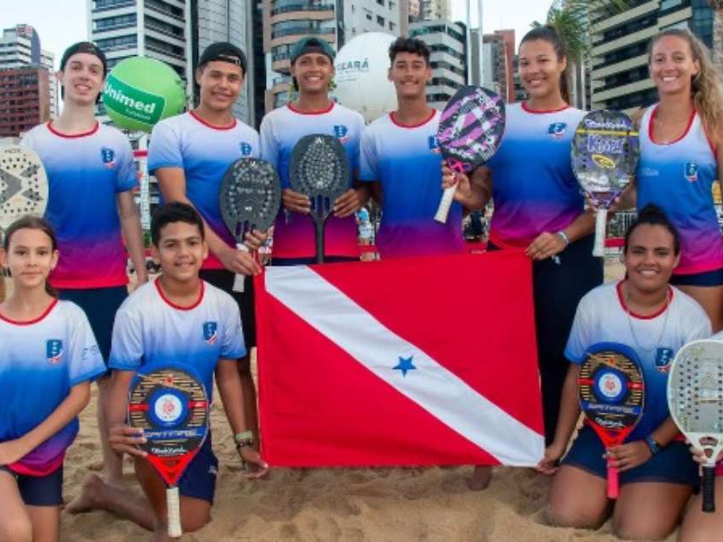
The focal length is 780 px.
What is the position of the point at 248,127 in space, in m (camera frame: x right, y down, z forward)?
(-0.61, -0.77, 4.22)

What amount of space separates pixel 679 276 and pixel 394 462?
161 cm

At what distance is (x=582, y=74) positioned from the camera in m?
35.0

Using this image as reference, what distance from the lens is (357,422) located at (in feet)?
12.7

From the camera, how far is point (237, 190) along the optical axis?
3.87 m

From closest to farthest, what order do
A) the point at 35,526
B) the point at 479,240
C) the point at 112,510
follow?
the point at 35,526
the point at 112,510
the point at 479,240

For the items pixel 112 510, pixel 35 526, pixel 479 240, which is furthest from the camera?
pixel 479 240

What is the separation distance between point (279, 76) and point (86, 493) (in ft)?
238

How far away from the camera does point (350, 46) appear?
2176 centimetres

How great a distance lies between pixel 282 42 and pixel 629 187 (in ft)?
242

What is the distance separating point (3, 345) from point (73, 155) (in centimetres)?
117

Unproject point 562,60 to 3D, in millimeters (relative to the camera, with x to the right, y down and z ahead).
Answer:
(1005, -1052, 3900)

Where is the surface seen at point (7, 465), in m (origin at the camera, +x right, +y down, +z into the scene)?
(-1.39, 0.76, 3.10)

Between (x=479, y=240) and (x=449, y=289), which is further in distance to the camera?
(x=479, y=240)

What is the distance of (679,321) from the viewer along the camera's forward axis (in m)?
3.37

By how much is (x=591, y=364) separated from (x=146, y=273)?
223 centimetres

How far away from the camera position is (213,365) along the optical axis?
3.60 metres

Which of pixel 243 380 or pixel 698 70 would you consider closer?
pixel 698 70

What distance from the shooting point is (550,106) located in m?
3.88

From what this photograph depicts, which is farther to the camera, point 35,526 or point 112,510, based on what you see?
point 112,510

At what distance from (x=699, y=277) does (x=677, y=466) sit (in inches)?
33.9

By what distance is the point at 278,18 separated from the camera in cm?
7410

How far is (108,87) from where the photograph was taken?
426 inches
